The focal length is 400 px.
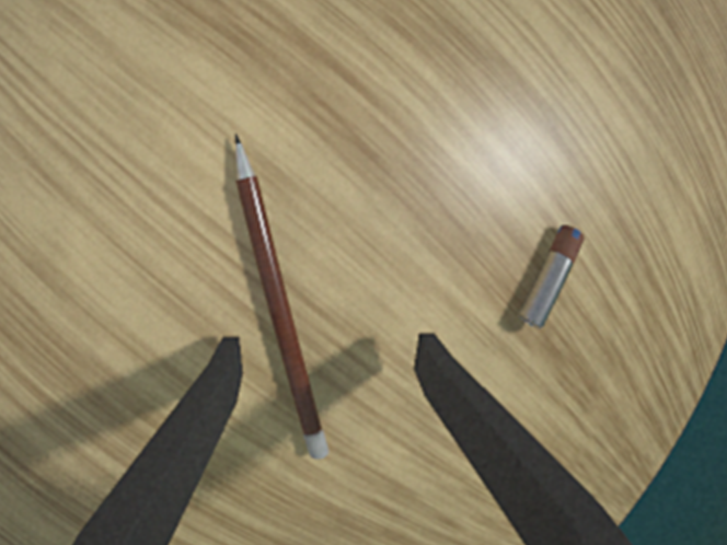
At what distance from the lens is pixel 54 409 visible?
12.7 centimetres

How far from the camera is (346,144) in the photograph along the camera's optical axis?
0.15m

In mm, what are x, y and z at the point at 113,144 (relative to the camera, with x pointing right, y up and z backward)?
(-93, 48, -125)

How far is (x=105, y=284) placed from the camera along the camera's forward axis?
0.13m

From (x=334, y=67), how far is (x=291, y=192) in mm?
55

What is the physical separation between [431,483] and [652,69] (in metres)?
0.30

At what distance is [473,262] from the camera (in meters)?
0.17

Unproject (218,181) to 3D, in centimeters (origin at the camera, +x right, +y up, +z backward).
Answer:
(-5.3, 3.4, -13.9)

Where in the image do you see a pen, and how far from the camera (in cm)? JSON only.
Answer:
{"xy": [278, 302], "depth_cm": 14.3}

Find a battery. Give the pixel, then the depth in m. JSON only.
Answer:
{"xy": [551, 277], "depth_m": 0.175}

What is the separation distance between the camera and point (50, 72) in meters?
0.11

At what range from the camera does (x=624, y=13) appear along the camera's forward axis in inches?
7.81

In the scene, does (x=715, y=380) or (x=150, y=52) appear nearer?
(x=150, y=52)

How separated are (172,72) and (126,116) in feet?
0.08

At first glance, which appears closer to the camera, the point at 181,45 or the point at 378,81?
the point at 181,45

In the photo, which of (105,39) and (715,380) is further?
(715,380)

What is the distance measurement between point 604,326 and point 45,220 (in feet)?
0.93

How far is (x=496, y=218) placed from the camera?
176 mm

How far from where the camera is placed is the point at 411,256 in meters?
0.17
